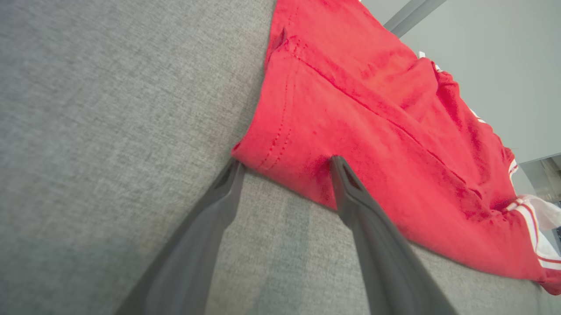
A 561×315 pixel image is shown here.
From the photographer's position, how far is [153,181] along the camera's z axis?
0.08 m

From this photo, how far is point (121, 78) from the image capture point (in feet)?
0.28

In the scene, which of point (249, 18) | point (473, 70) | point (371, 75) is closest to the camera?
point (249, 18)

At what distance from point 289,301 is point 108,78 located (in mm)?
118

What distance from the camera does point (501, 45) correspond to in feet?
1.77

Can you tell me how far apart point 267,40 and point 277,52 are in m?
0.01

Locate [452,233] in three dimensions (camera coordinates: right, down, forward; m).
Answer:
(0.127, 0.061, 0.153)

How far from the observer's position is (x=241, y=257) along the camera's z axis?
8.7cm

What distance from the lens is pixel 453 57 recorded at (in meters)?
0.61

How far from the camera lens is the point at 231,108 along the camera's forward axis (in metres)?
0.11

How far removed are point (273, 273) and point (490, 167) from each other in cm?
25.1

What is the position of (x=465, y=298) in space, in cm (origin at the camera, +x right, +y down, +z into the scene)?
(13.6, 10.9, 14.9)

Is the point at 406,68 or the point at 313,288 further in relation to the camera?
the point at 406,68

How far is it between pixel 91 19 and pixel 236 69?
0.07 meters

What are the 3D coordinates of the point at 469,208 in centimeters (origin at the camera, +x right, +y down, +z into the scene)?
(16.0, 4.9, 17.5)

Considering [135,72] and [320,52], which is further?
[320,52]

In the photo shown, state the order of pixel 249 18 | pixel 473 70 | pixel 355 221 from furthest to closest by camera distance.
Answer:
pixel 473 70, pixel 249 18, pixel 355 221

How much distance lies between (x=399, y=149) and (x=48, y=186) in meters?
0.18

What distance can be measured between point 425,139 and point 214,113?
0.16 m

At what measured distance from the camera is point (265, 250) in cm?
9.3

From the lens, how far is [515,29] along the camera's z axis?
503 millimetres

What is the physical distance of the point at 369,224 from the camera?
2.83 inches

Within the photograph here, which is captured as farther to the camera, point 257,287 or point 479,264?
point 479,264
